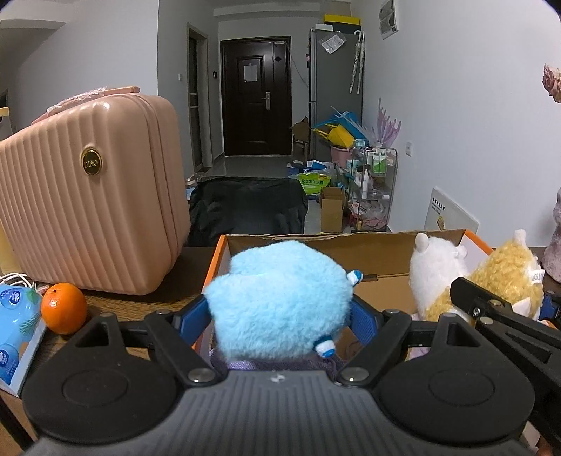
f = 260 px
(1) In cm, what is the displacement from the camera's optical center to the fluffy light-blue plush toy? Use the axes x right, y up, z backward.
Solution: [0.1, -3.3, -12.2]
